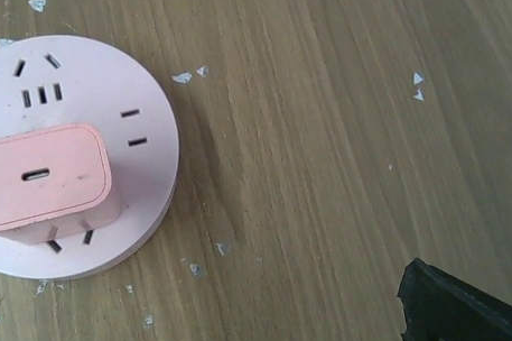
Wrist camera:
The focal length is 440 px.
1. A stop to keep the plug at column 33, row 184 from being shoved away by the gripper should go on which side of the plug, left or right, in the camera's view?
Left.
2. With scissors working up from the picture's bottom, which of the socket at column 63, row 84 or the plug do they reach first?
The plug.
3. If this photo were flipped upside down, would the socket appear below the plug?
Yes.
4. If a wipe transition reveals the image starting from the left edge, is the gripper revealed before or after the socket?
After.
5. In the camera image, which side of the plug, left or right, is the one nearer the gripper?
Right.
